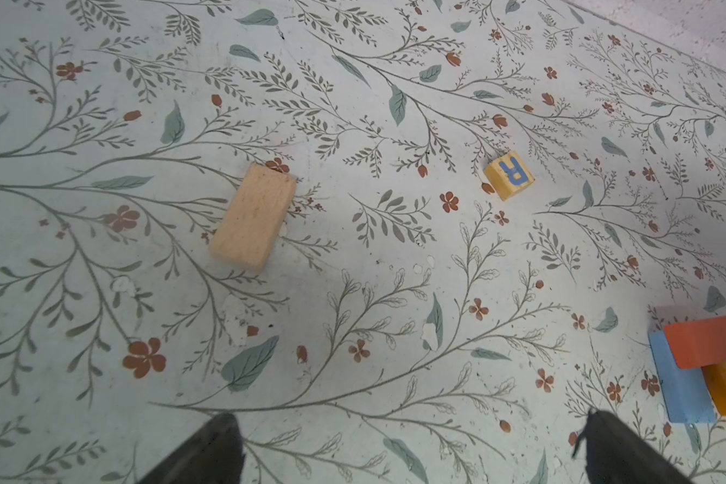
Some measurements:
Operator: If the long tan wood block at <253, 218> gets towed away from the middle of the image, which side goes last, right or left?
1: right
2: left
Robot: 1: right
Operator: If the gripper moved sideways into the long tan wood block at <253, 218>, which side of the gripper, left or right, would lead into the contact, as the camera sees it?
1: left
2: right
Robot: 1: left
